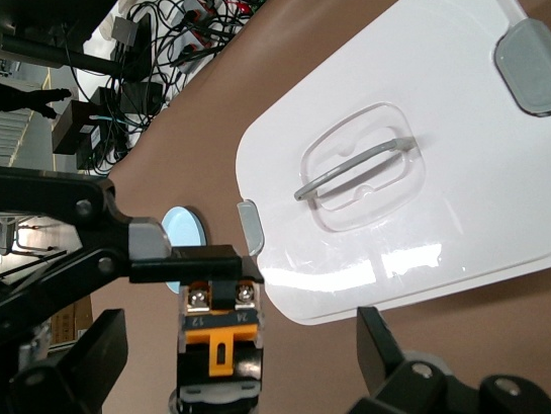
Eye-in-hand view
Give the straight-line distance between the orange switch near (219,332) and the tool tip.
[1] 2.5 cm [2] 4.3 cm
1
